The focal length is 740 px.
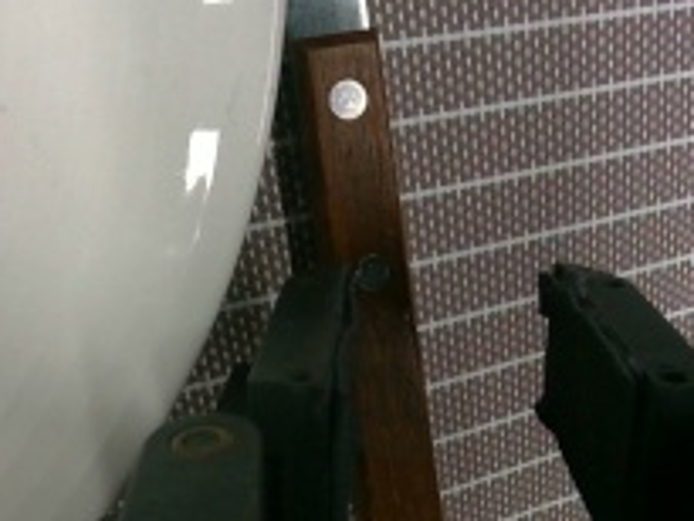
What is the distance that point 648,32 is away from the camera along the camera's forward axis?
0.133 metres

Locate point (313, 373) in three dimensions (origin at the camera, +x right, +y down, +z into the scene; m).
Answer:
(-0.003, 0.011, 0.074)

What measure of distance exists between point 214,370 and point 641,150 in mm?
90

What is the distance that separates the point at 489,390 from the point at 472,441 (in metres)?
0.011

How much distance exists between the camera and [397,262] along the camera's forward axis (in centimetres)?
11.9

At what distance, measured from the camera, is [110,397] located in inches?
3.31

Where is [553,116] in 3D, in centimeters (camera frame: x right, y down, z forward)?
(3.7, -2.6, 13.1)

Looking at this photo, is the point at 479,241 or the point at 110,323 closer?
the point at 110,323

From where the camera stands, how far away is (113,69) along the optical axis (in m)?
0.078

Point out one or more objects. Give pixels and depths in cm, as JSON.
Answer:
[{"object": "knife", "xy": [370, 299], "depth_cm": 12.0}, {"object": "striped mat", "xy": [621, 96], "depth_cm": 13.5}]

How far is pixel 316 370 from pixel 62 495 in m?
0.035

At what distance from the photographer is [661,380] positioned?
6.8cm

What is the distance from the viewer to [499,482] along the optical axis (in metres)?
0.152

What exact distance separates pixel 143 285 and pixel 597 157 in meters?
0.091

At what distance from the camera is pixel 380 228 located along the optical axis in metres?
0.117

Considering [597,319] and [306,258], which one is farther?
[306,258]

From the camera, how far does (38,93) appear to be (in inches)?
3.09

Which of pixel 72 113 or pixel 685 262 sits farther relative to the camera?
pixel 685 262
